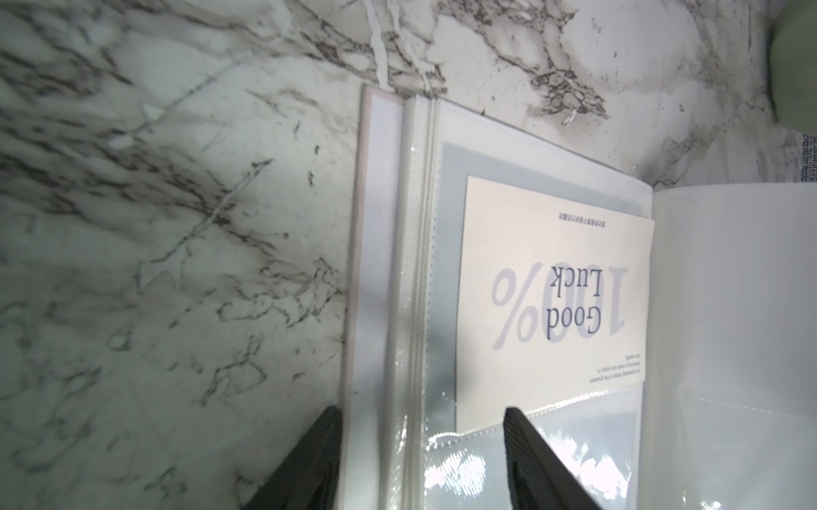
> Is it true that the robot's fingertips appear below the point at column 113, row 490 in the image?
No.
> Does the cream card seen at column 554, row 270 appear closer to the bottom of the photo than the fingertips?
No.
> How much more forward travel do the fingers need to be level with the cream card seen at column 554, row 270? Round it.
Moving straight along its axis, the tool tip reaches the level of the cream card seen at column 554, row 270 after 5 centimeters.
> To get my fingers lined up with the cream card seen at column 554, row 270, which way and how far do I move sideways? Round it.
The TCP must translate sideways to align with the cream card seen at column 554, row 270, by 6 centimeters to the right.
